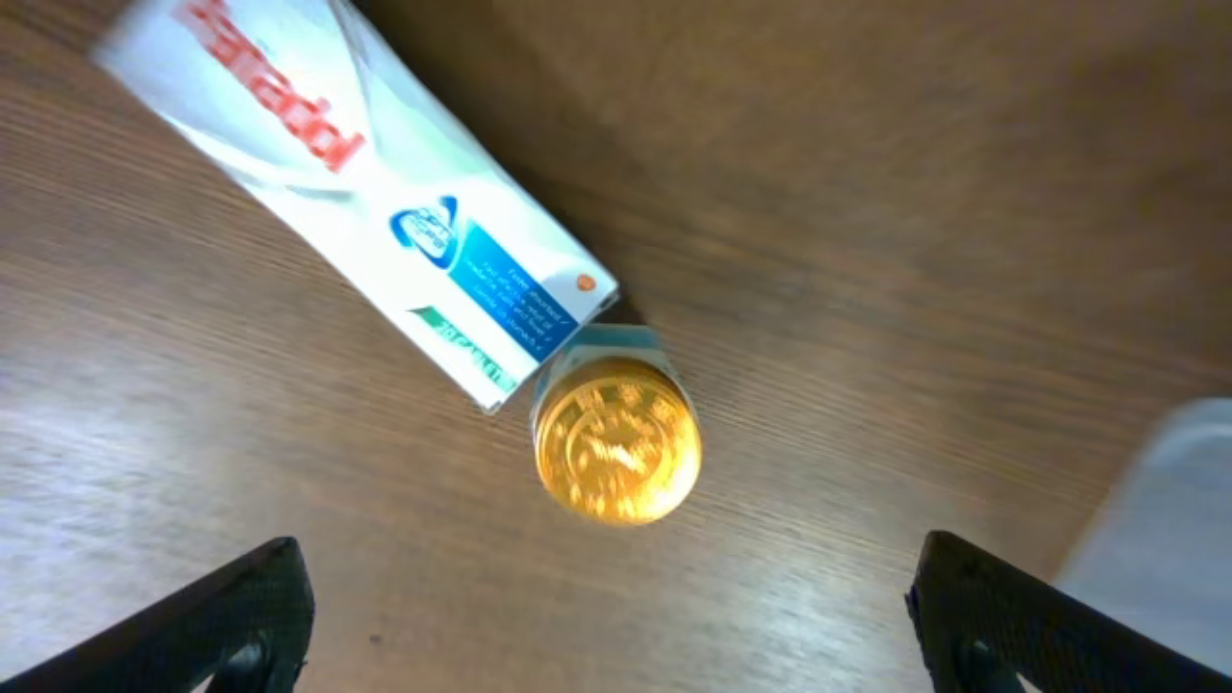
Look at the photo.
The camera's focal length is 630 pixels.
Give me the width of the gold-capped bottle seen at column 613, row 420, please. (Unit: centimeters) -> Best guess: 3.8cm.
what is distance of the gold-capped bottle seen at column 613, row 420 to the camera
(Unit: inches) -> Maybe 5.6in.
